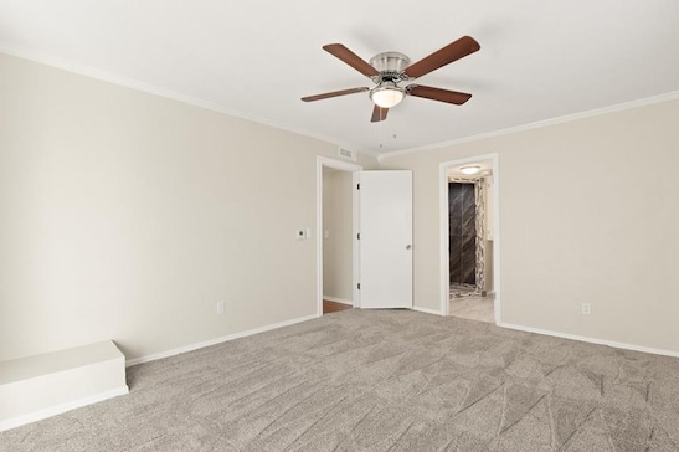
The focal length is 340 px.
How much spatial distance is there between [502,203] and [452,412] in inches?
115

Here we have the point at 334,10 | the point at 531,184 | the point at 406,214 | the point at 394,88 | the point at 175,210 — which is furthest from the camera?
the point at 406,214

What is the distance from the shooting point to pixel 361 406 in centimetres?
226

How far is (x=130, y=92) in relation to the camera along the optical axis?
288 centimetres

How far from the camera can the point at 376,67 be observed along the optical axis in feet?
8.47

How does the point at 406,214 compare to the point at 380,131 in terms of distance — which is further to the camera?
the point at 406,214

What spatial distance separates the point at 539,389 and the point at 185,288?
3056mm

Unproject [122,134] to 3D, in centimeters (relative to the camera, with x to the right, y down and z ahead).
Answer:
(-185, -77, 281)

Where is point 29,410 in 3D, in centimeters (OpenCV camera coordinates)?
(-192, 114, 199)

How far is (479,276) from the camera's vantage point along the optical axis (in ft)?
21.9

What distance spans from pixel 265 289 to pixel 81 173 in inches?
83.0

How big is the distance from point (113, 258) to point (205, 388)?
131cm

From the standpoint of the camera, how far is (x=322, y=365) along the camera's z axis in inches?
115

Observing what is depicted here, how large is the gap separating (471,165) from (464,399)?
3.56 metres

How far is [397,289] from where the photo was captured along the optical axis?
5.14m

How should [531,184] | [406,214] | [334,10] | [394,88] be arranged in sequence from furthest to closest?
[406,214], [531,184], [394,88], [334,10]

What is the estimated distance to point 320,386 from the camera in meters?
2.52

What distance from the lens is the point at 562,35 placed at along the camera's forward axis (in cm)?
234

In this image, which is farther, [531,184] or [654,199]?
[531,184]

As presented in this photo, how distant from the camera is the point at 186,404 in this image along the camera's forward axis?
223 centimetres

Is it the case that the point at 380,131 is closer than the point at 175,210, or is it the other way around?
the point at 175,210

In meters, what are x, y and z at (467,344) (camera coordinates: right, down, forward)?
(1.29, 1.21, 3.57)

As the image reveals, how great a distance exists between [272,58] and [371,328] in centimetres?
303
